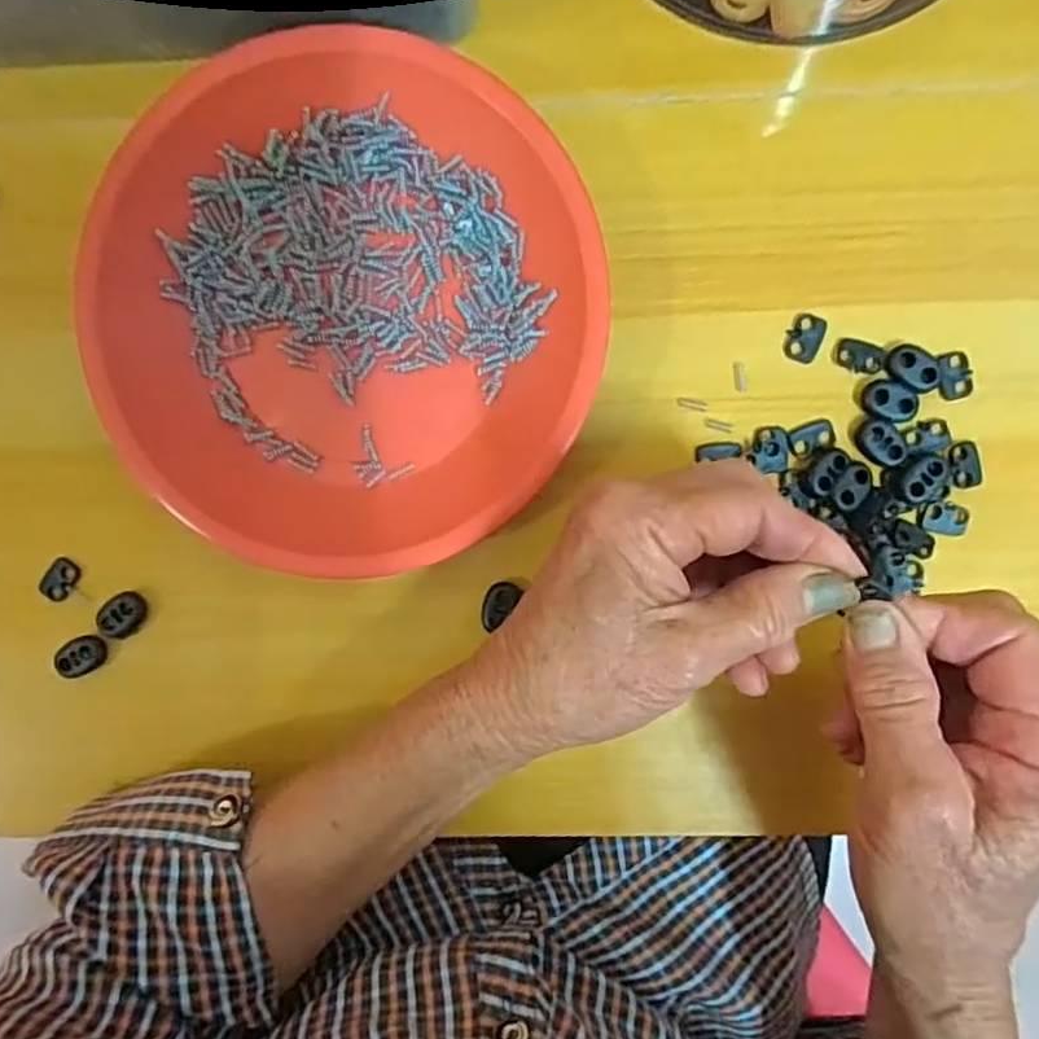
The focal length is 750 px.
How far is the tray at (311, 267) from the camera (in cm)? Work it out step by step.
Opposite edges: (342, 26), (342, 578)
Physical size ≈ 21.3 cm
Apparent size = 578 − 26 = 552 px
Depth = focal length × physical size ÷ apparent size = 750 × 21.3 ÷ 552 = 28.9 cm
